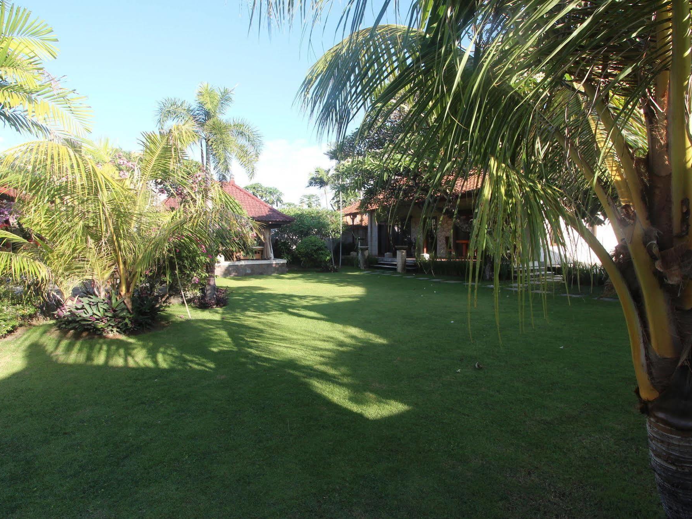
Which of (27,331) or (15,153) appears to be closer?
(15,153)

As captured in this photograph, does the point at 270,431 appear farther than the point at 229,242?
No

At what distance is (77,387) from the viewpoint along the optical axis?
4.67m

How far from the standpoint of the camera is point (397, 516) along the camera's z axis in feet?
8.14

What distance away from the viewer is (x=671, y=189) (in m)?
1.92

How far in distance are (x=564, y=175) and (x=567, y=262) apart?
96 centimetres

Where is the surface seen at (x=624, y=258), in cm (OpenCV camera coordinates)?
(146, -1, 219)

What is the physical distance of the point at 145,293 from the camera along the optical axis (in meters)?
7.71

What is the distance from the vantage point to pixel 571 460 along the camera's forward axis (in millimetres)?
3033

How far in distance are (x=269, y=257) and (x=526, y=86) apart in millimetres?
19240

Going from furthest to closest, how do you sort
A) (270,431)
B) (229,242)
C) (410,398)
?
(229,242)
(410,398)
(270,431)

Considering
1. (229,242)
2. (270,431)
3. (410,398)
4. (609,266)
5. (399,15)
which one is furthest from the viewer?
(229,242)

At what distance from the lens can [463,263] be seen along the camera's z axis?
16.2 metres

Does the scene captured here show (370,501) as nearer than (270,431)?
Yes

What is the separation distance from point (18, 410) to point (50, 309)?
4614 millimetres

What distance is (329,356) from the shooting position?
229 inches

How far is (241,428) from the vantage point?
364 centimetres

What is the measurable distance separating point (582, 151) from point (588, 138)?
18 centimetres

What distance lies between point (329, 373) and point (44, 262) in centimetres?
482

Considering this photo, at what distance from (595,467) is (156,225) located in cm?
662

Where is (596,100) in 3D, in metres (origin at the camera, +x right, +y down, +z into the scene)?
(1.09, -0.69, 1.82)

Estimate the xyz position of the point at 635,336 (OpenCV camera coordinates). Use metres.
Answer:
(1.46, 0.39, 2.10)

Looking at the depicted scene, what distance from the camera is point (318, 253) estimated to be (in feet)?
67.3
